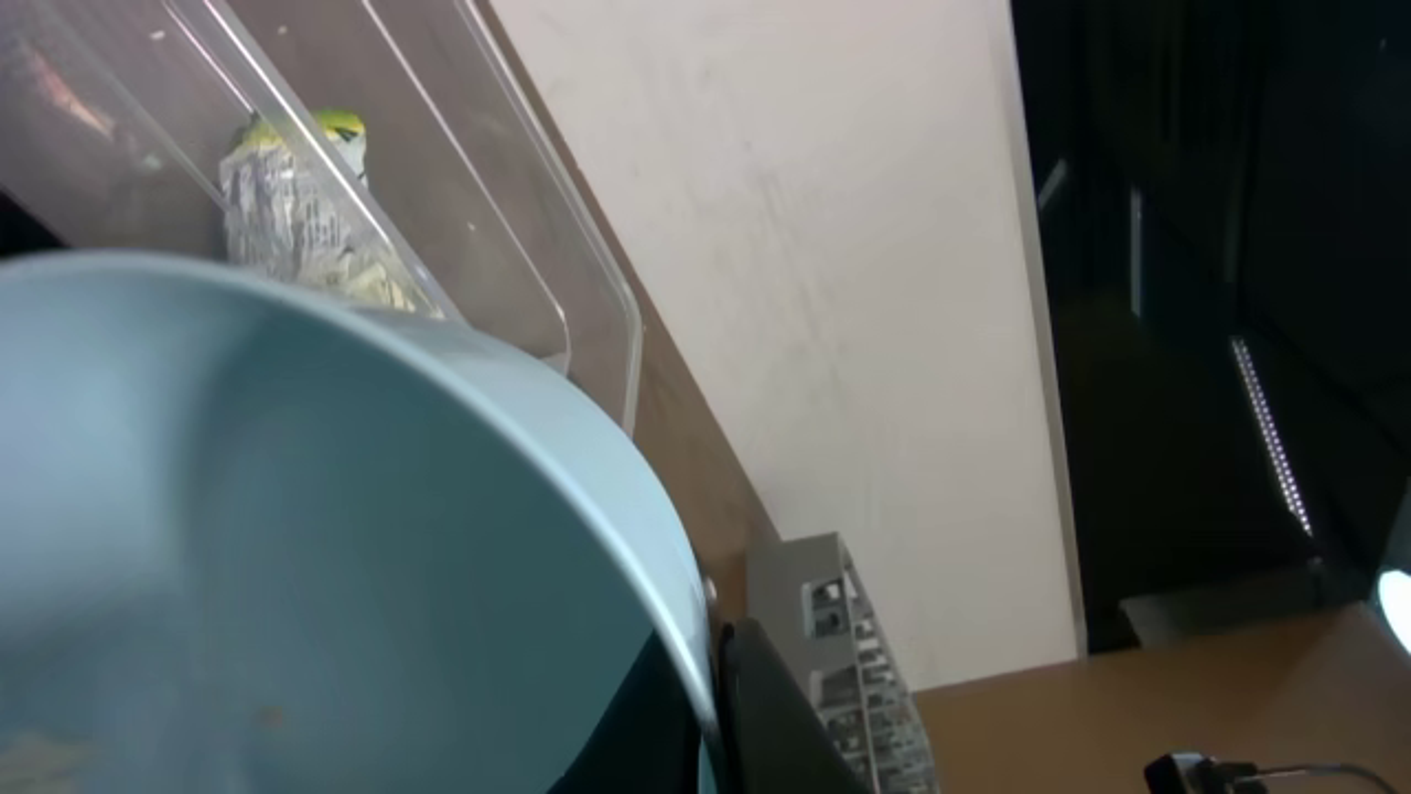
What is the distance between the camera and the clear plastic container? 38.3 centimetres.
